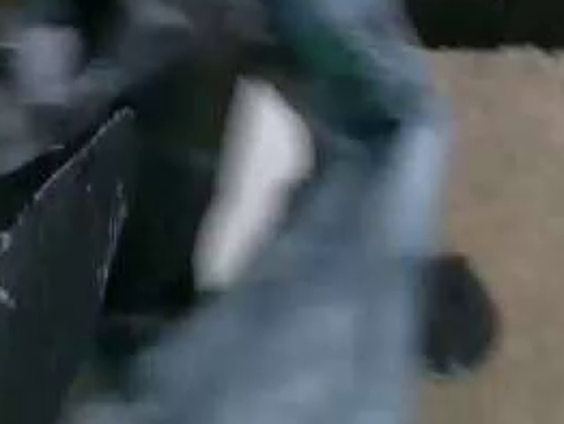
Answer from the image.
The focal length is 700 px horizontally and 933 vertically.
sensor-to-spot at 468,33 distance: 526 mm
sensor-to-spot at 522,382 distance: 401 mm
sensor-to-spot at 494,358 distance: 412 mm
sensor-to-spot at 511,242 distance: 451 mm
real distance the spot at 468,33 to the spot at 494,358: 205 mm
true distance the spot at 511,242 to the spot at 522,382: 78 mm
